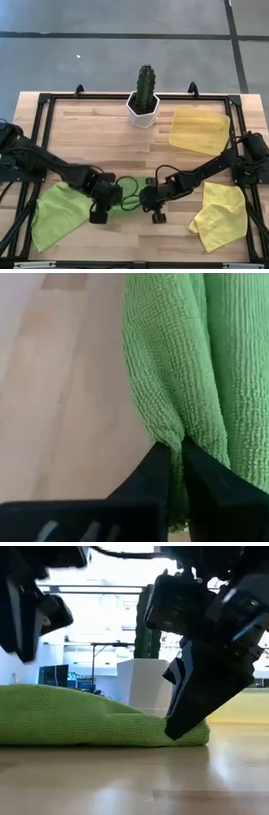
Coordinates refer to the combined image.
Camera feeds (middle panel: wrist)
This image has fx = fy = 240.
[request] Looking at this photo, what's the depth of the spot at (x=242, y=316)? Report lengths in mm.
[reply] 111 mm
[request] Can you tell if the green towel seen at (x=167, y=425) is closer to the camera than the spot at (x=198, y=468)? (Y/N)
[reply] N
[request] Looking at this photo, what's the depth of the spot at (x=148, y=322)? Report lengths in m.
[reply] 0.105 m
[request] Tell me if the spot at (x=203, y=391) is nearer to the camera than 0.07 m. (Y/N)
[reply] N
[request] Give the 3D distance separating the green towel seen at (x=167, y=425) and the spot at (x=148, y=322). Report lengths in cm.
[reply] 4.6 cm
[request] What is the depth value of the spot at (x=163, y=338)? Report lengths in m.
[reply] 0.101 m
